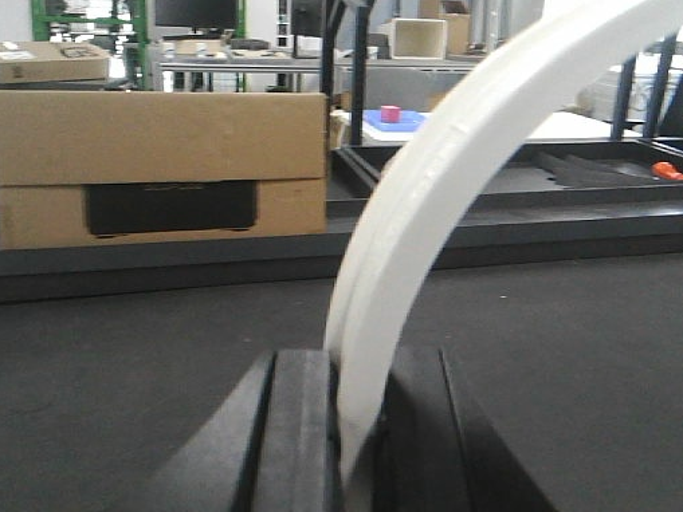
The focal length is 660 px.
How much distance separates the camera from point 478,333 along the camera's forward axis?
91.9cm

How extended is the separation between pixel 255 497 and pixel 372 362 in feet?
0.082

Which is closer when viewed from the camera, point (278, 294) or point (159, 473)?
point (159, 473)

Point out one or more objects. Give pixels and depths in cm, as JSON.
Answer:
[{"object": "PVC pipe", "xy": [467, 140], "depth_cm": 9.1}]

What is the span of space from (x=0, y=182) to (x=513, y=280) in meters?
0.768

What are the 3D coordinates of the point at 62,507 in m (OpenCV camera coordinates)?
(-0.243, 0.218, 0.603)

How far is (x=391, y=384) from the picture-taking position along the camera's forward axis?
0.323ft

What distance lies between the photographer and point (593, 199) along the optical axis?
1407 mm

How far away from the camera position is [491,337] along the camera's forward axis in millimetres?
909

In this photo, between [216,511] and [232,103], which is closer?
[216,511]

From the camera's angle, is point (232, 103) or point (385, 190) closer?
point (385, 190)

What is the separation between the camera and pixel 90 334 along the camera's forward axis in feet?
2.849

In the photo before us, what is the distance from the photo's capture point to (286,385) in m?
0.100

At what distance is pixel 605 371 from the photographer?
844 mm

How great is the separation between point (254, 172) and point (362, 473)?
2.996ft

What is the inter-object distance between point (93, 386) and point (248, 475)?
74.2cm

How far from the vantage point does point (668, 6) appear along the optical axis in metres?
0.087

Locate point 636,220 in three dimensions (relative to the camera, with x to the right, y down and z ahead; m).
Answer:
(0.516, -0.063, 1.164)
